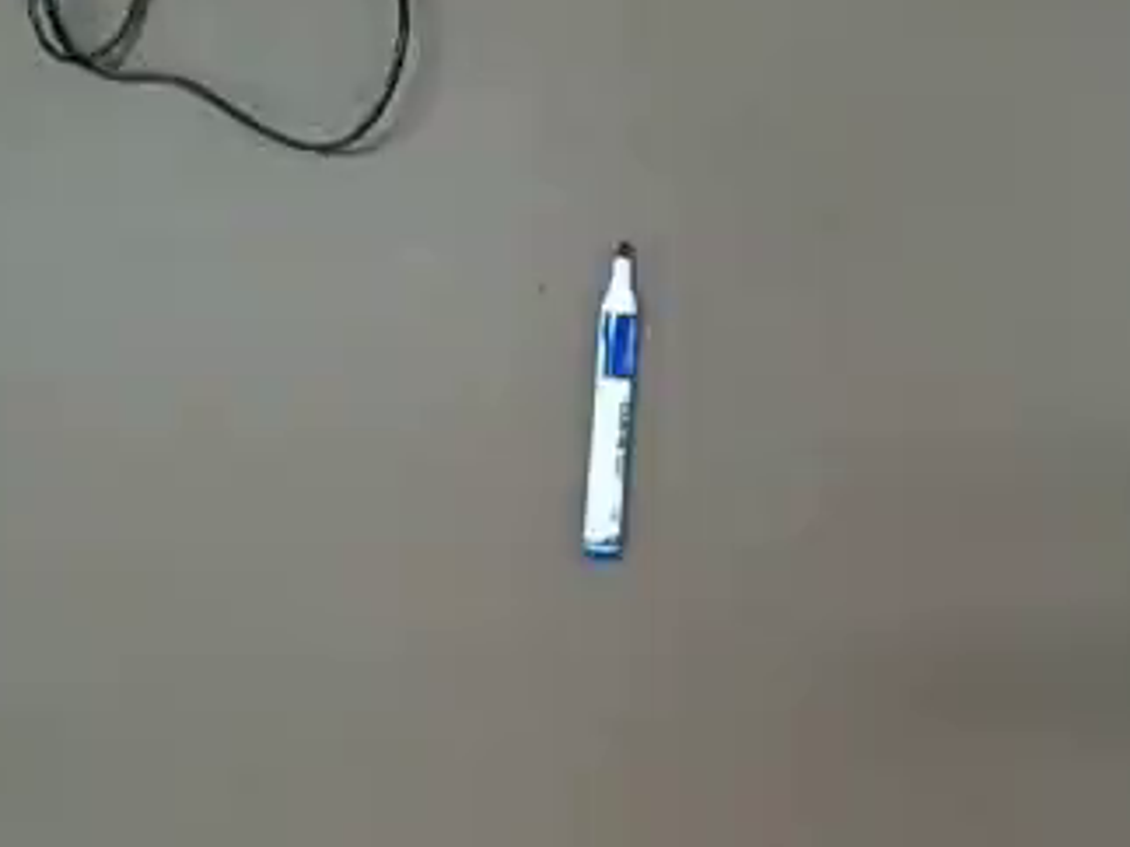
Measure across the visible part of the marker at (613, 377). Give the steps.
Physical size ≈ 13.5 cm
Opposite edges: (601, 558), (623, 248)
Apparent size = √((623 − 601)² + (558 − 248)²) = 311 px
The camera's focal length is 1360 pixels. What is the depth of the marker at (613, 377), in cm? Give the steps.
Distance from the camera = focal length × physical size ÷ apparent size = 1360 × 13.5 ÷ 311 = 59.0 cm
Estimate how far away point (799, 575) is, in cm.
60.6
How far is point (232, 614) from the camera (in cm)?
61.9
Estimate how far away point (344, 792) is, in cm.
63.0
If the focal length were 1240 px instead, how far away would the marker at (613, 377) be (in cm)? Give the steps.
Distance from the camera = focal length × physical size ÷ apparent size = 1240 × 13.5 ÷ 311 = 53.8 cm
